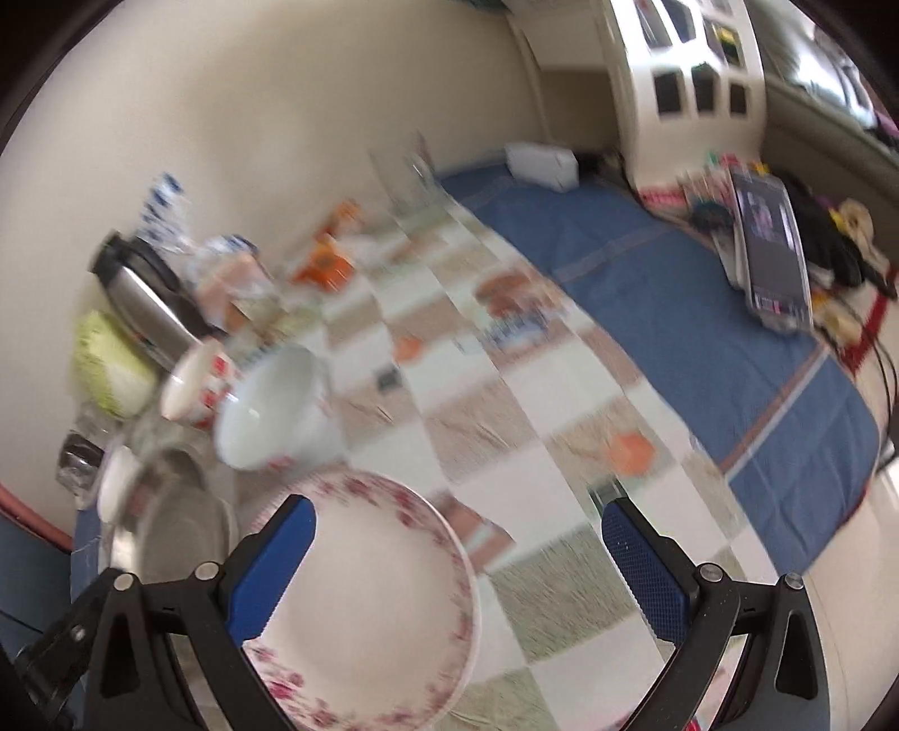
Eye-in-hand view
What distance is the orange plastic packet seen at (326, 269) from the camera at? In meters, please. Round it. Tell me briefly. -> 0.38m or so.
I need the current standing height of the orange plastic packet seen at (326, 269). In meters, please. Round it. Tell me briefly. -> Its top is 0.04m up.
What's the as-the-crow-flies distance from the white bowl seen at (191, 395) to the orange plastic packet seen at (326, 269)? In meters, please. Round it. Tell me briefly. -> About 0.23m, straight-line.
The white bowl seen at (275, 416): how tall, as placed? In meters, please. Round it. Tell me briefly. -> It stands 0.05m high.
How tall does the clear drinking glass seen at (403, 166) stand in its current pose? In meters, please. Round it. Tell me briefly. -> I'd say 0.10m.
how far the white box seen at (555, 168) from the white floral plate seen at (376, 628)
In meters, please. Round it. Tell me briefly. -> Just about 0.52m.
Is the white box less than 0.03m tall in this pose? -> No
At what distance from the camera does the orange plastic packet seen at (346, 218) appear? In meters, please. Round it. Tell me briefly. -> Roughly 0.44m from the viewpoint.
